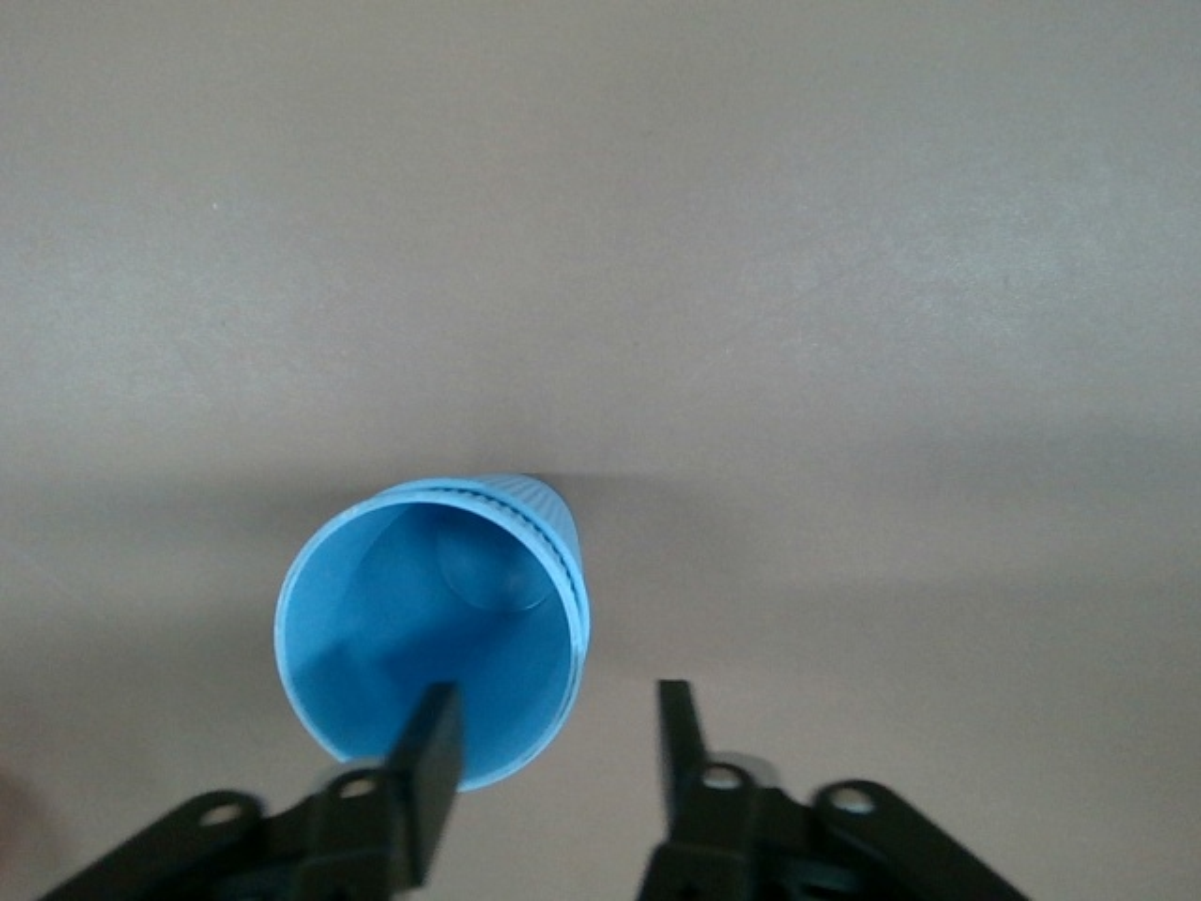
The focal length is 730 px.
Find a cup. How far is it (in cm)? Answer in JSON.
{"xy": [447, 580], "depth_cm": 30.7}
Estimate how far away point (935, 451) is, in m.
0.303
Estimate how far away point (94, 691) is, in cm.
33.5
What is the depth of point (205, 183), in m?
0.303
